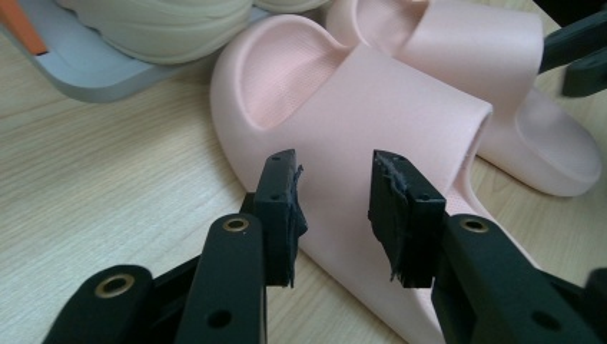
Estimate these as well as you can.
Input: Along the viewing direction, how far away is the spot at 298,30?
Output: 18.0cm
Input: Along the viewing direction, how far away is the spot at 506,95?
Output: 20.7cm
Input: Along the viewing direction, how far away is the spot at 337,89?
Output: 14.5cm
